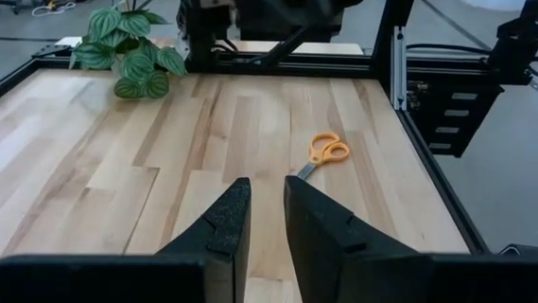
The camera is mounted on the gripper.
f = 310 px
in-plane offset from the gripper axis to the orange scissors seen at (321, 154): 105 millimetres to the right and 118 millimetres down
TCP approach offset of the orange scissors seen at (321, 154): 300 millimetres
